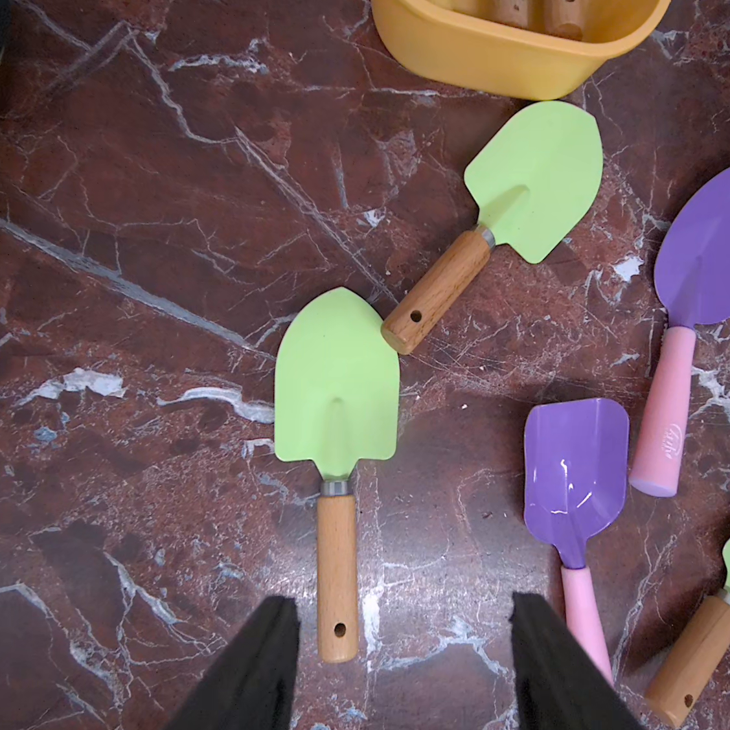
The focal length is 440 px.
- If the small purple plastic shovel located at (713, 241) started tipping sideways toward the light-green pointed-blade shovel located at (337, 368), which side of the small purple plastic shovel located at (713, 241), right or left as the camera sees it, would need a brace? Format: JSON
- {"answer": "left"}
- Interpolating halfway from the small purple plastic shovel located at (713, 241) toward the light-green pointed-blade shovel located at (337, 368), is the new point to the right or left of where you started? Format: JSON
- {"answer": "left"}
